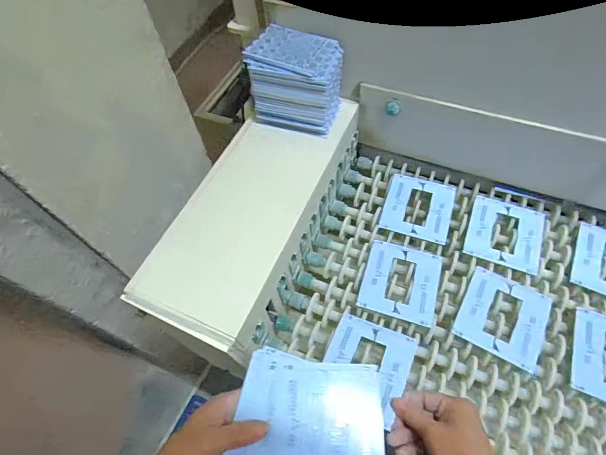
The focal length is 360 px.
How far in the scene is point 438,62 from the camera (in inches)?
45.49

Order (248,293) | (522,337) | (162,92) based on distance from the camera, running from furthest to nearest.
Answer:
(162,92) → (522,337) → (248,293)

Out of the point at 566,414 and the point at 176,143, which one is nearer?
the point at 566,414

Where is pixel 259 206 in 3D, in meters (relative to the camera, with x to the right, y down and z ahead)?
(-0.058, -0.028, 0.475)

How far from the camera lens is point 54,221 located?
23.44 inches

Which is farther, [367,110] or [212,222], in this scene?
[367,110]

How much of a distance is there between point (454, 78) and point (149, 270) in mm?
1123

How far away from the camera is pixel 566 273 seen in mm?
509

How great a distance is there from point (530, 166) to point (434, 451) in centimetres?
42.0

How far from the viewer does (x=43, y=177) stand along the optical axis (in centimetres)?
56.7

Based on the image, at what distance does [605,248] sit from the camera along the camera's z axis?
1.708 feet

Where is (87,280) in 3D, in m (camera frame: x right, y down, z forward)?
(-0.425, 0.105, 0.710)

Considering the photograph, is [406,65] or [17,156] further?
[406,65]

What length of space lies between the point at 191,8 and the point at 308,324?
4.849 feet

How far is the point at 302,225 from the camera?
1.614ft

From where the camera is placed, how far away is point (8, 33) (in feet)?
1.518

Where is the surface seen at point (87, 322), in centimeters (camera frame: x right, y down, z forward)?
(-45.4, 20.1, 76.0)

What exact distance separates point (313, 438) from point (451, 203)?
0.397 metres

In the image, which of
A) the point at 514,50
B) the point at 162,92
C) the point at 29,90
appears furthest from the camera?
the point at 514,50

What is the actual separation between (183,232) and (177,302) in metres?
0.093

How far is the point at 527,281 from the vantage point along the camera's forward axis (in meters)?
0.502

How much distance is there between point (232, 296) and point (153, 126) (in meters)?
0.485

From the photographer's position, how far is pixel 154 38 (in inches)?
25.41
